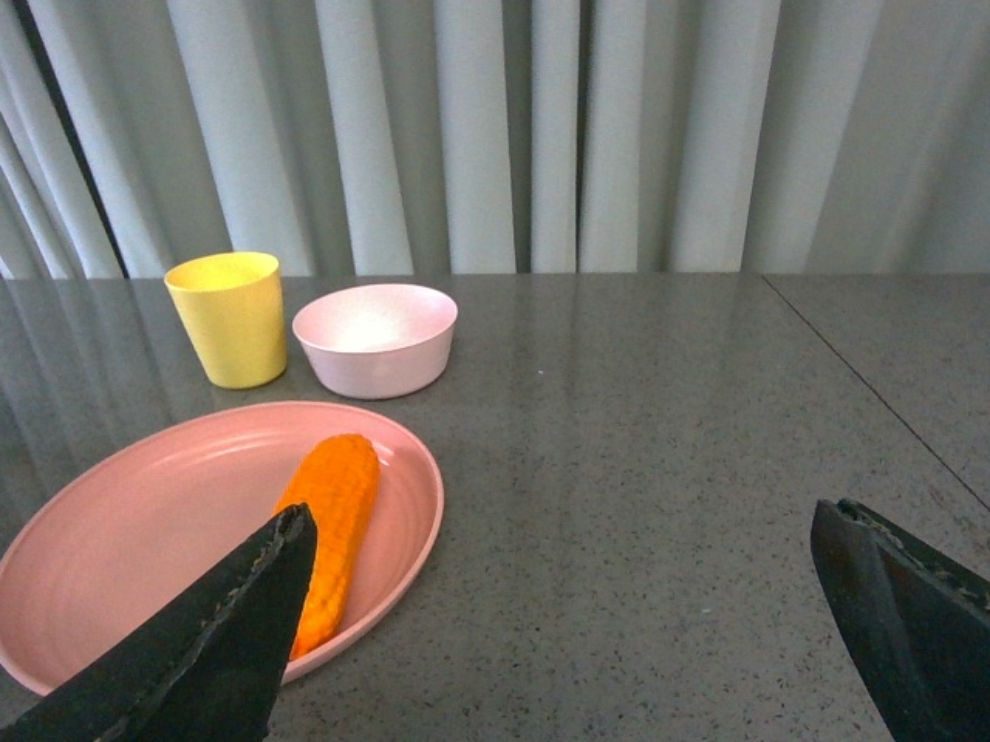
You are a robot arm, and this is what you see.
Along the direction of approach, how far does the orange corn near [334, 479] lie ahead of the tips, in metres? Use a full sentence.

The forward distance from the fingertips along the gripper's axis to the orange corn near [334, 479] is 0.162 m.

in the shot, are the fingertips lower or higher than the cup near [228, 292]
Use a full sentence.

In the shot, the fingertips appear lower than the cup near [228, 292].

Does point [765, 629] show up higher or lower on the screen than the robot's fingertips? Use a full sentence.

In the image, point [765, 629] appears lower than the robot's fingertips.

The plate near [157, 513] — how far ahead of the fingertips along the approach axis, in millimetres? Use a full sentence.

The fingertips would draw level with the plate near [157, 513] after a forward move of 173 mm.

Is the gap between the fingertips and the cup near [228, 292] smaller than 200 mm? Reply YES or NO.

NO

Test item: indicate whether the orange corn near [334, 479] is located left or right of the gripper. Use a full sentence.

The lateral correction needed for the orange corn near [334, 479] is to the left.

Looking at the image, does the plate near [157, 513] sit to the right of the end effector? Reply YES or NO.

NO

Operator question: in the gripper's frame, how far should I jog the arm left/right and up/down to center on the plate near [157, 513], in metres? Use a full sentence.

The in-plane displacement from the gripper axis to the plate near [157, 513] amounts to 0.191 m to the left and 0.159 m down.

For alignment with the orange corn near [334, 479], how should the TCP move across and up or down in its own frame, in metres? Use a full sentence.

To center the orange corn near [334, 479] on the tool axis, the gripper moves 0.088 m to the left and 0.126 m down.

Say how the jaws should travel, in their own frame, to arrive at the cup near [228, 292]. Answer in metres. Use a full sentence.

The TCP reaches the cup near [228, 292] after a tool-frame translation of 0.185 m to the left, 0.084 m down and 0.302 m forward.

